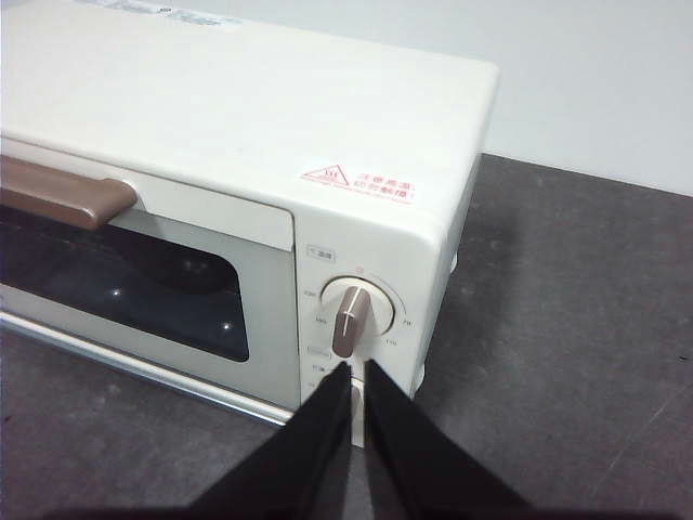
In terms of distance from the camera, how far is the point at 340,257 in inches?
8.46

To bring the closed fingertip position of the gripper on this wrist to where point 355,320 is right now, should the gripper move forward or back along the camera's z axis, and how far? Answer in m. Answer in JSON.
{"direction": "forward", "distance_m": 0.089}

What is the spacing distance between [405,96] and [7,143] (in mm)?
211

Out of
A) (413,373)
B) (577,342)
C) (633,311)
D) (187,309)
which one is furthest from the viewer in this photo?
(633,311)

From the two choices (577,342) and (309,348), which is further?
(577,342)

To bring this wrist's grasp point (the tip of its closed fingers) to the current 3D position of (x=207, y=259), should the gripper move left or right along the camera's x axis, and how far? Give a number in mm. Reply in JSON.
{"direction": "left", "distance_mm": 80}

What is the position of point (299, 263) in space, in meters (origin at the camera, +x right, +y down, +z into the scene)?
(-0.026, 0.003, 0.227)

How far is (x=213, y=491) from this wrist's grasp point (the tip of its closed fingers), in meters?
0.058

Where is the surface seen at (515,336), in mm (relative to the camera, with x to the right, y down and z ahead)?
(141, 68, 429)

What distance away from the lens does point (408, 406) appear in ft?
0.309

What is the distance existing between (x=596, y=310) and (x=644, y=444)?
135 mm

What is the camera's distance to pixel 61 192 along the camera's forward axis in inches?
8.77

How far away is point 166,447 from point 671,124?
2.047ft

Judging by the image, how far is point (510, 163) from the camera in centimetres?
66.2

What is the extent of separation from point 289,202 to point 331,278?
0.137 ft

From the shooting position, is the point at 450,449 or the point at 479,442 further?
the point at 479,442

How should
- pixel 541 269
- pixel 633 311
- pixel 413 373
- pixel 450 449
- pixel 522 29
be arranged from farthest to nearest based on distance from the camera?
pixel 522 29, pixel 541 269, pixel 633 311, pixel 413 373, pixel 450 449

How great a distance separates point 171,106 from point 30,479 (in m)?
0.254

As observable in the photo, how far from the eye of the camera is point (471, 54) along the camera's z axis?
1.977ft

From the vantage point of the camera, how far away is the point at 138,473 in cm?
32.0

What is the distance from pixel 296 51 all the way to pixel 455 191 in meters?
0.181

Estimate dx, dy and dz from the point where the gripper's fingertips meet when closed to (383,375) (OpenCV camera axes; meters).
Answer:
(0.005, -0.003, -0.013)

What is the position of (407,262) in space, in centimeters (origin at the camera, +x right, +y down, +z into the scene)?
(2.2, 0.2, 20.4)

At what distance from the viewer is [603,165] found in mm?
633

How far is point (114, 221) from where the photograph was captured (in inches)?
10.13

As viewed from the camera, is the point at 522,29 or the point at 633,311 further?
the point at 522,29

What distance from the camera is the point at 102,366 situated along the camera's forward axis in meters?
0.380
